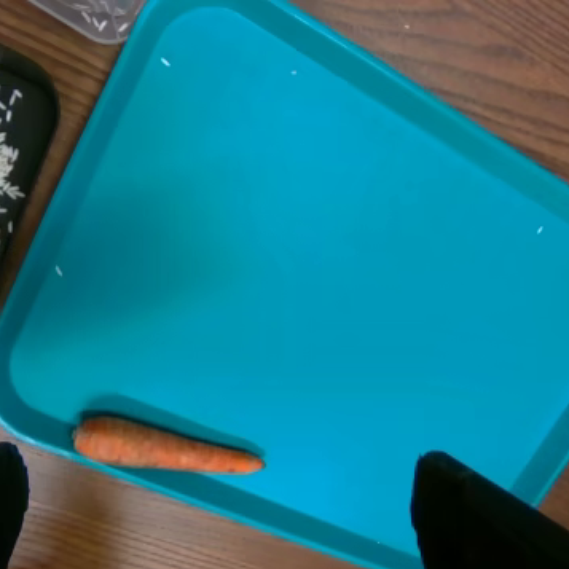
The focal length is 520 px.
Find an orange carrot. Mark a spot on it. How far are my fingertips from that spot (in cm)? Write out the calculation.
Where the fingertips would meet: pixel (216, 471), depth ≈ 9.5 cm
Orange carrot: pixel (115, 440), depth ≈ 32.5 cm
Forward = object depth − fingertip depth = 32.5 − 9.5 = 23.0 cm
Right of the fingertips ≈ -6.5 cm
Down from the fingertips ≈ 6.2 cm
Total distance = √(forward² + right² + down²) = √(23.0² + (-6.5)² + 6.2²) = 24.7 cm
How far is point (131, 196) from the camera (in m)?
0.31
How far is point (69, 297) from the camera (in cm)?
32.1
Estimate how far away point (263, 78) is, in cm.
30.4
